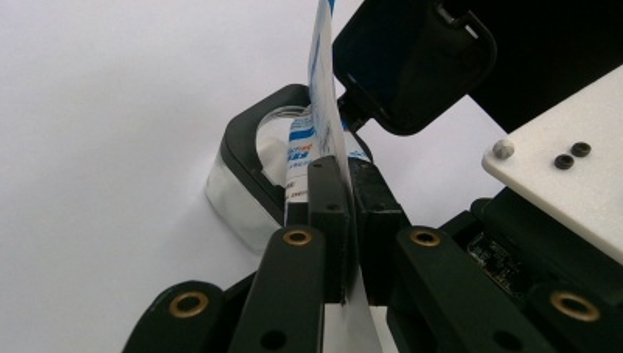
[request] What is the distance between the camera and the point at (48, 241)? Tell me briefly.
[reply] I'd estimate 18.9 cm.
[request] Roughly how far is the point at (179, 314) from the point at (125, 230) in the actual scene? Tell me briefly.
[reply] My estimate is 17.9 cm.
[request] camera to the point at (19, 244) distance pls
Tell me briefly.
[reply] Close to 18.3 cm.
[request] Guess how far the point at (208, 276) is from the lens. Tell me briefly.
[reply] The depth is 21.7 cm.
[request] Depth estimate for the point at (179, 314), please. Tell me briefly.
[reply] The camera is 5.6 cm from the point at (179, 314).
[request] Which is nearer to us in this shot, the point at (125, 230) or the point at (414, 290)? Tell me briefly.
[reply] The point at (414, 290) is closest.
[request] Estimate the distance between the camera and the point at (201, 160). Tell me briefly.
[reply] It's roughly 24.7 cm from the lens.
